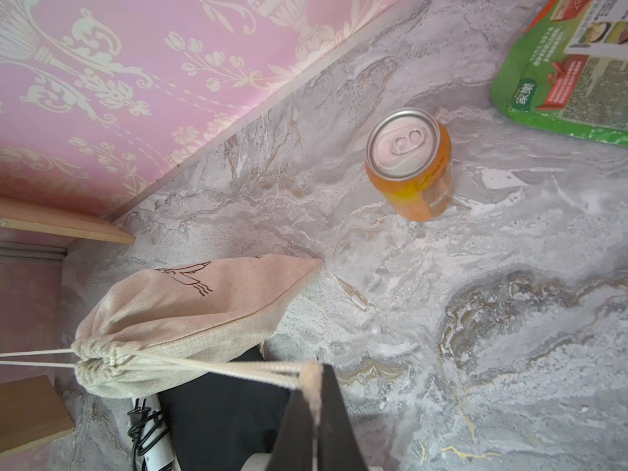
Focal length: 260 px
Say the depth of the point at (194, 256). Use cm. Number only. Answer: 46.3
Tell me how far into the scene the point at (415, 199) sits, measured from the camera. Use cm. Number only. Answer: 21.4
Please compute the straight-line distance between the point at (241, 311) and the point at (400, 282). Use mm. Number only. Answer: 172
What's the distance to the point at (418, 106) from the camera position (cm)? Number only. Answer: 31.5
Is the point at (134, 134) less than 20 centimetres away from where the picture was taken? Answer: nope
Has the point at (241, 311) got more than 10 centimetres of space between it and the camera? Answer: yep
